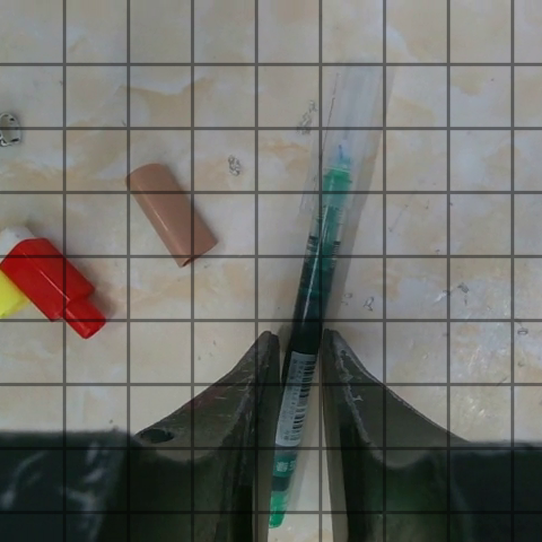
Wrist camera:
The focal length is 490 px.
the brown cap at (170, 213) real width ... 1.3 centimetres
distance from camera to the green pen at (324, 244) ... 14.0 centimetres
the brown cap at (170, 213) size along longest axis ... 3.1 centimetres
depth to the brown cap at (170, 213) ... 14.2 centimetres
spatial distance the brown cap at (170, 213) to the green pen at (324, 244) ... 4.5 centimetres
